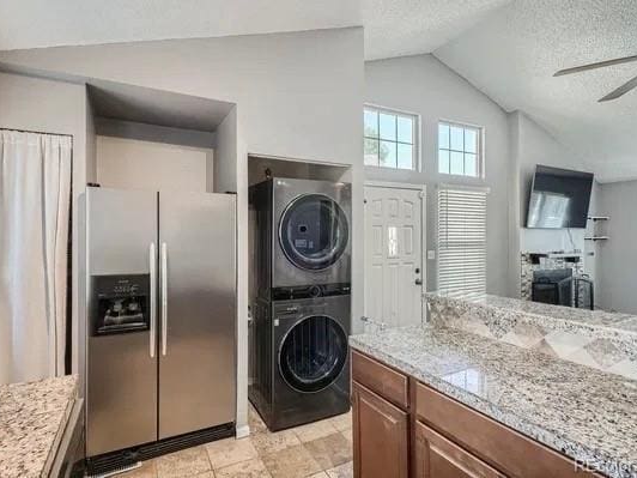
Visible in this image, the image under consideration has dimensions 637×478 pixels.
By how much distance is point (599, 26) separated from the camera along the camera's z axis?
3556 mm

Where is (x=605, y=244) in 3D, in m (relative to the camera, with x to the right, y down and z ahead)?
(5.34, 0.11, 6.73)

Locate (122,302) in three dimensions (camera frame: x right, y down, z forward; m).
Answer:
(-1.25, 0.40, 2.21)

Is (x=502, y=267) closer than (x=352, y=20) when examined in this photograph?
No

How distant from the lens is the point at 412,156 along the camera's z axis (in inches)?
181

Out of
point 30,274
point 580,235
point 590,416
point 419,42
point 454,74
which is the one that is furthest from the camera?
point 580,235

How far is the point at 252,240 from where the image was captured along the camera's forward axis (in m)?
3.01

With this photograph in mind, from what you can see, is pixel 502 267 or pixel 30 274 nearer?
pixel 30 274

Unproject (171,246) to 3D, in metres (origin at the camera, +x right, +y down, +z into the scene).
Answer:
(-0.97, 0.05, 2.30)

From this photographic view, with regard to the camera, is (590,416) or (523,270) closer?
(590,416)

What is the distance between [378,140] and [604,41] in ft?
7.98

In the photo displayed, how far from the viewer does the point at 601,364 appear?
140cm

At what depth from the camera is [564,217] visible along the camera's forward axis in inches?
223

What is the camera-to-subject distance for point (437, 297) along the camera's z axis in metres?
2.10

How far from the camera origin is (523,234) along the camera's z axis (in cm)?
528

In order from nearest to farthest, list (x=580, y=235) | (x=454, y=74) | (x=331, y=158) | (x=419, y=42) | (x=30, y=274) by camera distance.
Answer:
(x=30, y=274) → (x=331, y=158) → (x=419, y=42) → (x=454, y=74) → (x=580, y=235)

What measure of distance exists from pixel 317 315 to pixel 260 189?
42.8 inches

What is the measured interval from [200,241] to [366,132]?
269 centimetres

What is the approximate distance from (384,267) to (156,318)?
2.65 m

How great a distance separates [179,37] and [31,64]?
861mm

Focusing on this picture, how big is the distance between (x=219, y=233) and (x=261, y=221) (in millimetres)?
394

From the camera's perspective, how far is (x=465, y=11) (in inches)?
144

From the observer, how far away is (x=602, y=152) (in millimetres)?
5819
